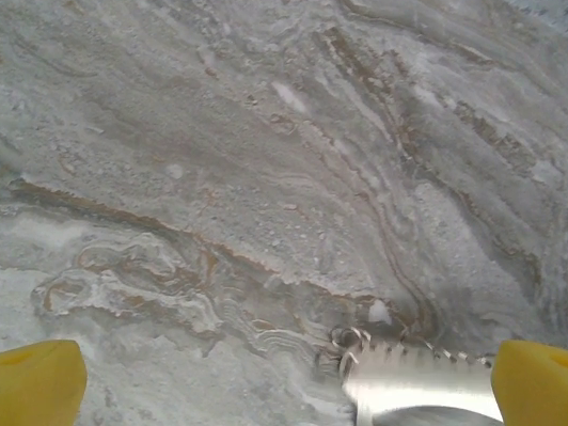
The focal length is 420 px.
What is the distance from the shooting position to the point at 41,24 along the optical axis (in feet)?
0.844

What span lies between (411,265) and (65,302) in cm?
25.0

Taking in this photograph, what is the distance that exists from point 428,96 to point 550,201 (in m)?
0.185

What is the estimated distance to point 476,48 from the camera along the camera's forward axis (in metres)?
0.468

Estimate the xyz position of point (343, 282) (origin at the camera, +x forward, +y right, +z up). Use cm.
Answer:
(30.7, 4.3, -5.0)

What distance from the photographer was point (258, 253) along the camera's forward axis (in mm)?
283

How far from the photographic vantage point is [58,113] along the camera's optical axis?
0.248m

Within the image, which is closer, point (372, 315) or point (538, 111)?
point (372, 315)

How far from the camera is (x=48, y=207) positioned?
9.17 inches

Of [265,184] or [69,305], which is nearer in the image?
[69,305]

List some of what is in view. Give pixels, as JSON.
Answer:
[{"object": "keyring", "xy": [415, 385]}]

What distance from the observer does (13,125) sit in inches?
9.26

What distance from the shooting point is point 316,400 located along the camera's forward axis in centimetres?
27.4

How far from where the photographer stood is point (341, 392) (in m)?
0.283

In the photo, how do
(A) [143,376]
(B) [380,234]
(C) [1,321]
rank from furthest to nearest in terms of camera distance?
(B) [380,234] → (A) [143,376] → (C) [1,321]

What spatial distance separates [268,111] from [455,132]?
0.667 feet

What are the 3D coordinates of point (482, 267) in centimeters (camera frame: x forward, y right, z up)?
(37.6, 17.8, -4.9)

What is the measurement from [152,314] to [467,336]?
254 millimetres
